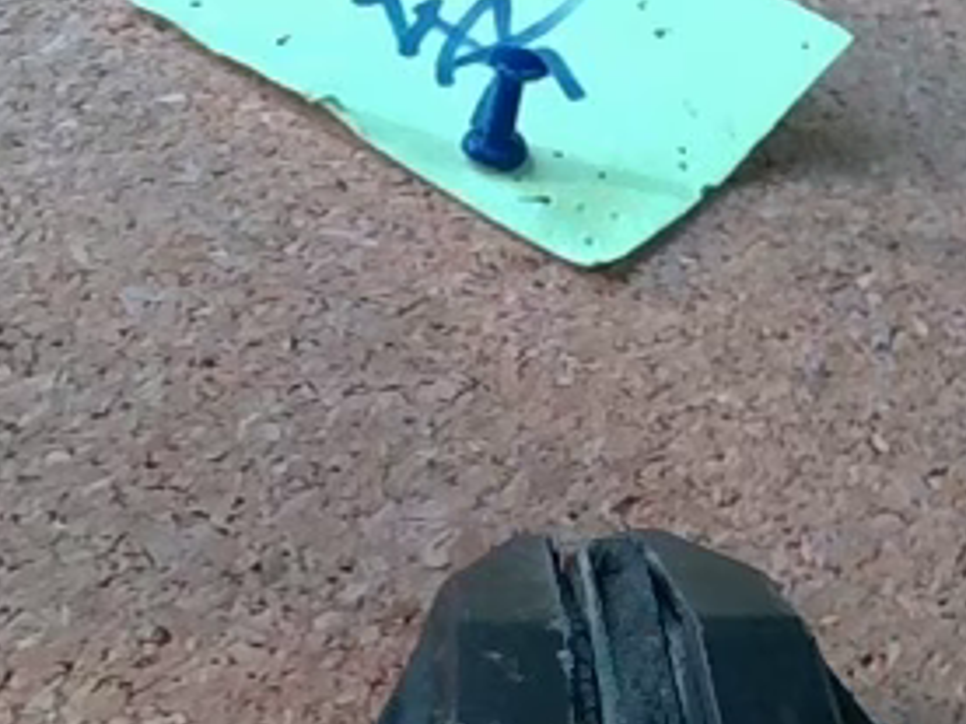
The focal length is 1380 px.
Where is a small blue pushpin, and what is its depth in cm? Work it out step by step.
Pixel: (488, 138)
Edge pixels: (490, 169), (519, 46)
Size in the image = sqrt((519 - 490)^2 + (169 - 46)^2) = 126 px
Physical size ≈ 1.4 cm
Distance = focal length * physical size / size in the image = 1380 * 1.4 / 126 = 15.3 cm
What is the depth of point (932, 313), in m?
0.148
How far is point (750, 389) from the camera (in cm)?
13.6
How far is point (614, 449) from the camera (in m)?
0.128
